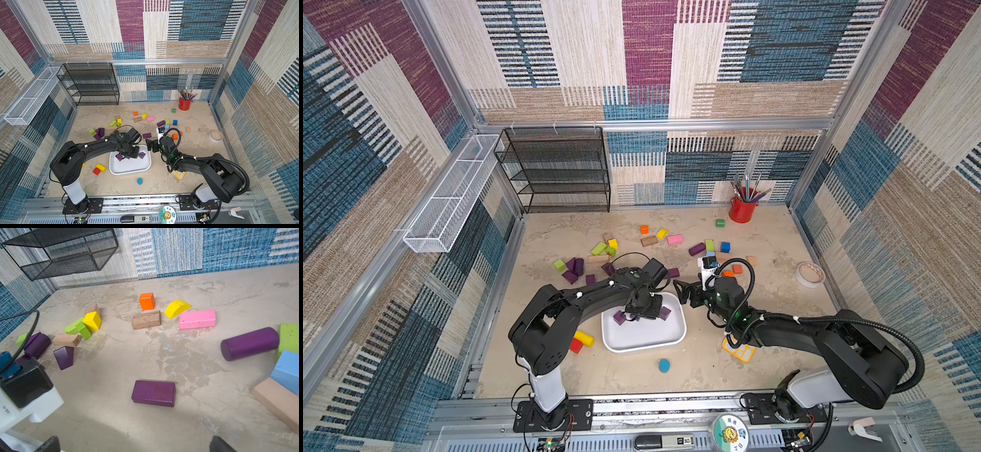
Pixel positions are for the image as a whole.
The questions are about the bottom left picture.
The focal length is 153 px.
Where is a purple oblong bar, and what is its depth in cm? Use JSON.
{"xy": [153, 392], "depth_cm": 21.4}
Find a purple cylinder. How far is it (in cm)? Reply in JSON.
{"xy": [250, 343], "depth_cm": 20.1}
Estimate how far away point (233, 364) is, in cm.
21.9
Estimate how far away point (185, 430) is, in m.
0.188
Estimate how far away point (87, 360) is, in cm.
32.1
